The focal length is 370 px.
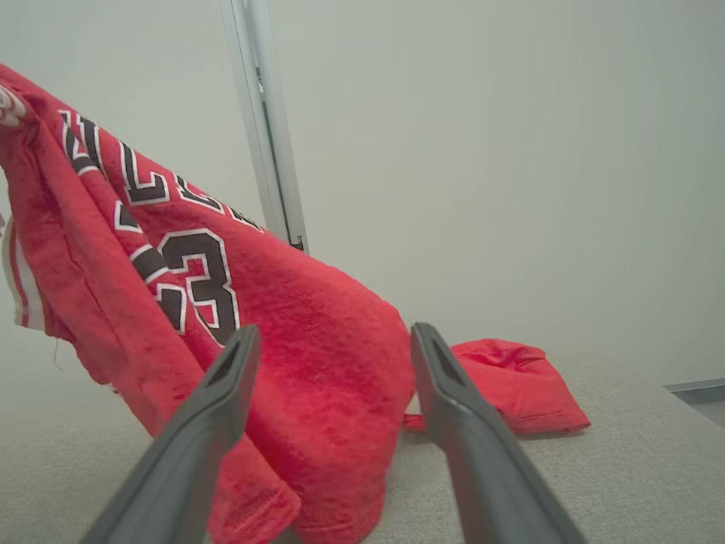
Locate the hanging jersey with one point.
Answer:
(300, 318)

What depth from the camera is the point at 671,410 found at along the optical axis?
0.347m

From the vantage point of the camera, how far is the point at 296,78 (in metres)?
0.650

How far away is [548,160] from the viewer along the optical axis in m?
0.711

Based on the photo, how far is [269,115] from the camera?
66.4 centimetres

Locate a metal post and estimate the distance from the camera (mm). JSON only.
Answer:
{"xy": [266, 128], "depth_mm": 672}

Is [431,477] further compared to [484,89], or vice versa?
[484,89]

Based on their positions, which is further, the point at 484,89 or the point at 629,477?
the point at 484,89

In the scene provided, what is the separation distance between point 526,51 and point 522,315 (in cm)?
47.7

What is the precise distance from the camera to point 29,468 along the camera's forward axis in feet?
1.050

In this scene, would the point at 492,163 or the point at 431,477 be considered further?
the point at 492,163

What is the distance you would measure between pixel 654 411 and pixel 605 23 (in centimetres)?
63.5

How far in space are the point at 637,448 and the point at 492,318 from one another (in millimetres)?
494

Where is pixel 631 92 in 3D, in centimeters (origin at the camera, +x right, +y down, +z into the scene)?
(46.1, -30.8, 68.9)

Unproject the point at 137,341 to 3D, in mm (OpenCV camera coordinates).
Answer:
(-97, 30, 149)

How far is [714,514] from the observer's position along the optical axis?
9.03 inches

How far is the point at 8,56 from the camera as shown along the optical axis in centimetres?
58.8

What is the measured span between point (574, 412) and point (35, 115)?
41.0 cm

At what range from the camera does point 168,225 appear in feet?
0.605
